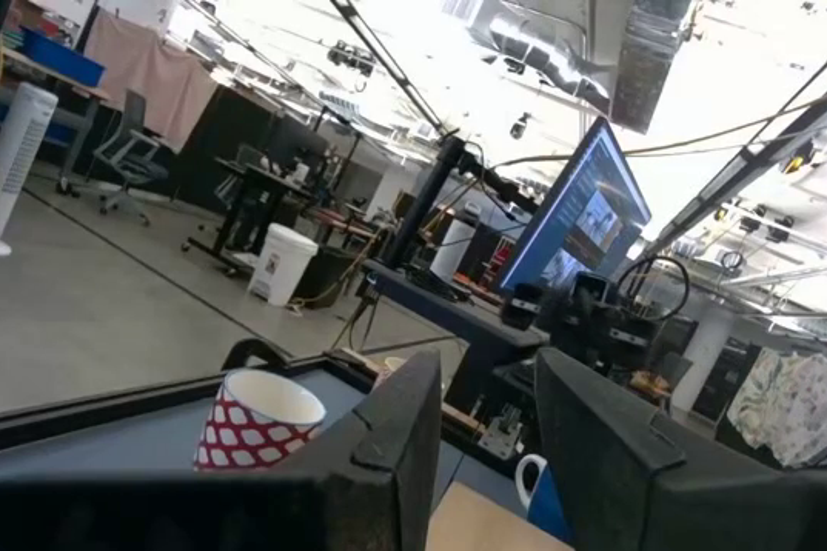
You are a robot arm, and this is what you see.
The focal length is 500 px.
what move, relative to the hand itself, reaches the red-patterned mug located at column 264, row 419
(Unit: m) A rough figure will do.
0.14 metres to the left, 0.16 metres down, 0.20 metres forward.
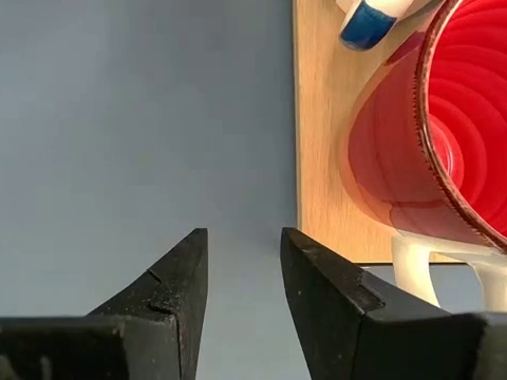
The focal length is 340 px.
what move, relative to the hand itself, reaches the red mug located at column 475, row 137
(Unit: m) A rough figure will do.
0.10 metres to the right, 0.03 metres up, 0.05 metres forward.
